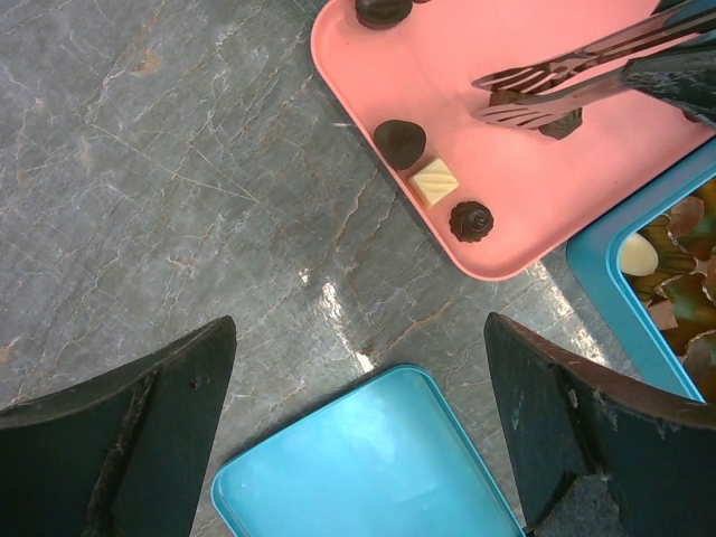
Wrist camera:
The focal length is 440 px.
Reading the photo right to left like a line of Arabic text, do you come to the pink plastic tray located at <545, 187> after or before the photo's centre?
before
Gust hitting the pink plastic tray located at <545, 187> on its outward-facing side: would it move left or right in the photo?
left
